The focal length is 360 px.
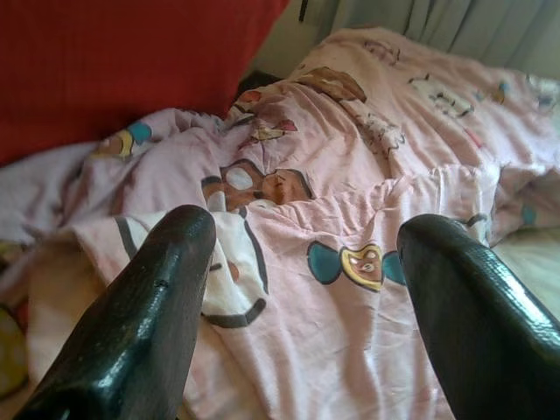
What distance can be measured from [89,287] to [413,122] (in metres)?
0.737

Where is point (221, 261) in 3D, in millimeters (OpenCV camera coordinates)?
(-54, 49, 329)

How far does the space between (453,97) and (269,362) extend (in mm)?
907

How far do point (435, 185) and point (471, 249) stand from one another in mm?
528

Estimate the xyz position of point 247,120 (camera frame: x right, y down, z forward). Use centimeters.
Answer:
(-6.7, -18.4, 73.6)

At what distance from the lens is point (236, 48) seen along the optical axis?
0.561 metres

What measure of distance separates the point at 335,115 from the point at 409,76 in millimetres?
406

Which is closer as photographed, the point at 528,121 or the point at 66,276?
the point at 66,276

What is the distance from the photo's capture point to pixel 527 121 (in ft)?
3.087

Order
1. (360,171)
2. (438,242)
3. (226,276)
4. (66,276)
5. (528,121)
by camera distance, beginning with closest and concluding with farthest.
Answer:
(438,242)
(66,276)
(226,276)
(360,171)
(528,121)

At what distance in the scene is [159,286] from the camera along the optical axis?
65mm

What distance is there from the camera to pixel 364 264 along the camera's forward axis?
1.389 feet

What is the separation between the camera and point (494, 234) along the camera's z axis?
0.574 metres

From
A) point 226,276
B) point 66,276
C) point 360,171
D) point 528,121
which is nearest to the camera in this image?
point 66,276

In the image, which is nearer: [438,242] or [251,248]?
[438,242]

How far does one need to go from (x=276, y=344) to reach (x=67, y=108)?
0.318m

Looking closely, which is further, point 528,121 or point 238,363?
point 528,121

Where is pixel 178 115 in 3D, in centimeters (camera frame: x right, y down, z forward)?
(-16.4, -15.1, 57.4)

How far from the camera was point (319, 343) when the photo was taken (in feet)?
1.168

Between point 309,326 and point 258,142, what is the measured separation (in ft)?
1.177

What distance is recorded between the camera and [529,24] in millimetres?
1164

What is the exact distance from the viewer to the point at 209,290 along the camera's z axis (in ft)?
1.008

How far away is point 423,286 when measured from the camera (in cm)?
8.8
